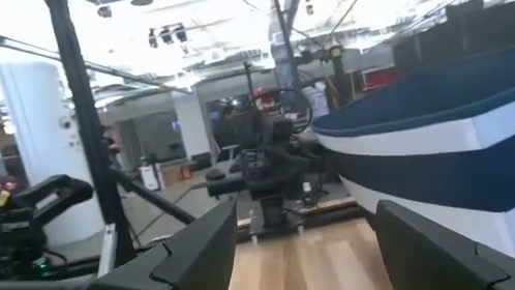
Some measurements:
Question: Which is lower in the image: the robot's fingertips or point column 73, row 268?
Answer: point column 73, row 268

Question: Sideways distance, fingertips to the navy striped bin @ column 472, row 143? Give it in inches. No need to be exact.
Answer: 6 inches right

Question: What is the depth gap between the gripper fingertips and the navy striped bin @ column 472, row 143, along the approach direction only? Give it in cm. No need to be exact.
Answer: 18 centimeters

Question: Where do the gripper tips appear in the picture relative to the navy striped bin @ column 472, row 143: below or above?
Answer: below

